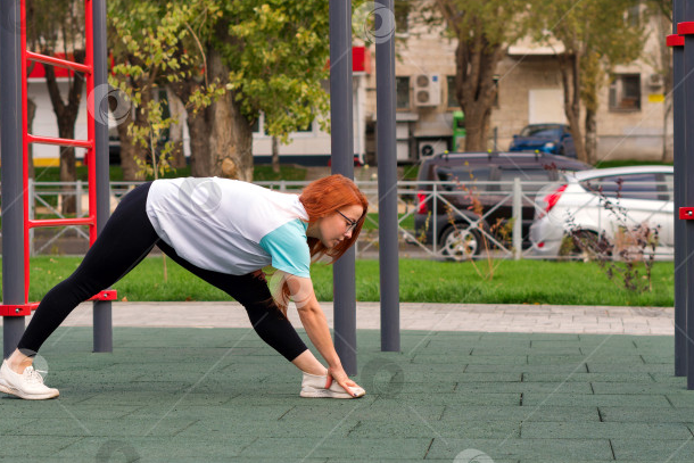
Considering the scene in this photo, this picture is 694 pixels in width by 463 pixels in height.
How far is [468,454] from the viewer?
4.33 m

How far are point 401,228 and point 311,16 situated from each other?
3.18 metres

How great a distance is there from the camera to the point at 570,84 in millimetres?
44315

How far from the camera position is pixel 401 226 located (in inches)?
665

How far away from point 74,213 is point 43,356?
14.2 metres

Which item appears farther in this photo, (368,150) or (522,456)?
(368,150)

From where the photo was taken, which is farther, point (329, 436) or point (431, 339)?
point (431, 339)

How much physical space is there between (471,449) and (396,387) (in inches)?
62.1

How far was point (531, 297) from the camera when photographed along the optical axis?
1112cm

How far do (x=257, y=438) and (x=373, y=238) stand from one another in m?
12.7

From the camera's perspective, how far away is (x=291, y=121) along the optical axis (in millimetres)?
17176

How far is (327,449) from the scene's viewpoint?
14.5ft

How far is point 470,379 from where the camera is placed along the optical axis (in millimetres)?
6231

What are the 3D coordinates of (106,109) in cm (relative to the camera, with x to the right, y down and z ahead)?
(-137, -70, 687)

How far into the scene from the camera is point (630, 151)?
4741 cm

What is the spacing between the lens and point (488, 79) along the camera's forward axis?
3110cm

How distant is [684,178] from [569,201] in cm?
840

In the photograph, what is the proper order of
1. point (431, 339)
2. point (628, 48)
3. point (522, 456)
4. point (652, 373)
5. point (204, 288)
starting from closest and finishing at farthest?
point (522, 456) → point (652, 373) → point (431, 339) → point (204, 288) → point (628, 48)

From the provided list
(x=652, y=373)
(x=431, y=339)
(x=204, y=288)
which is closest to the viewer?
(x=652, y=373)

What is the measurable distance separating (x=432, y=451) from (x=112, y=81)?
1138 cm

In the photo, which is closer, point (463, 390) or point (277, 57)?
point (463, 390)

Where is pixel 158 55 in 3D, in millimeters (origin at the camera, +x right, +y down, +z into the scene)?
(-2222, -2081, 14173)

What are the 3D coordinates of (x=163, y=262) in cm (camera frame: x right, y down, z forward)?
(-219, 37, 1433)
